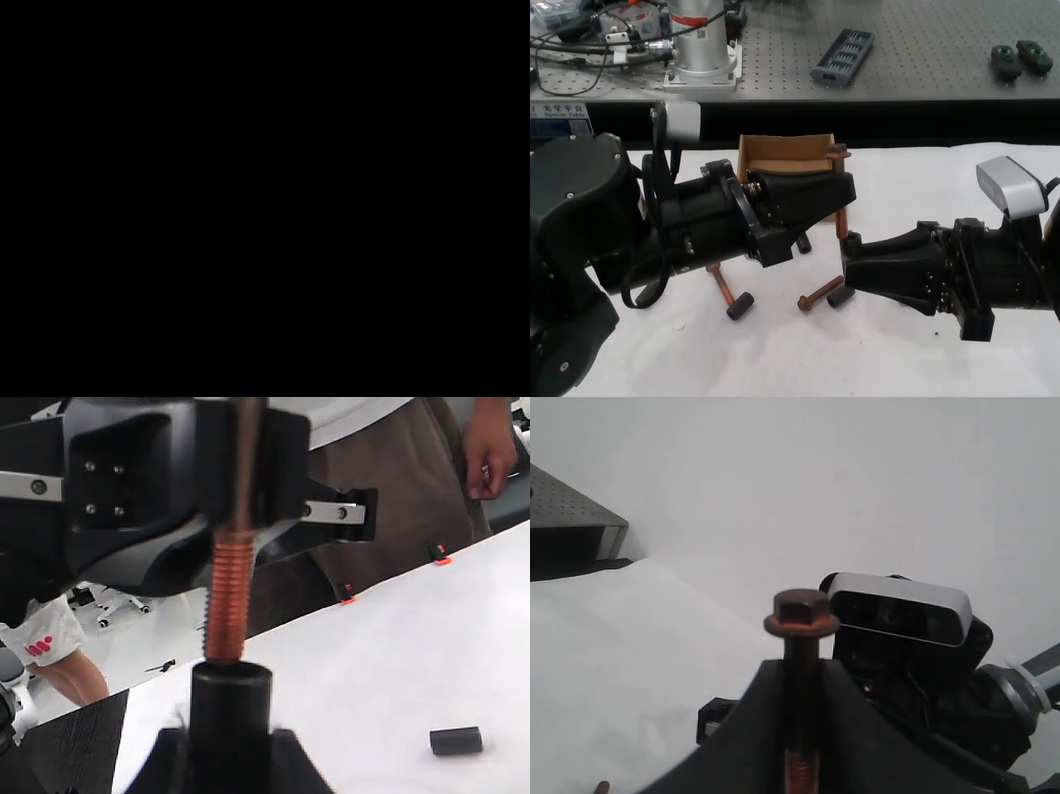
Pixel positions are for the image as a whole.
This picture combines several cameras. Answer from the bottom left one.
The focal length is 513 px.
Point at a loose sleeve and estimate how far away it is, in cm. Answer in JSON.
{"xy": [456, 741], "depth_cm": 37.0}
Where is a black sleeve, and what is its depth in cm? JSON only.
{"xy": [228, 737], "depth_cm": 10.3}
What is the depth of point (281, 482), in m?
0.10
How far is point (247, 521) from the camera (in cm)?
9.9
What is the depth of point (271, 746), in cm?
10.6
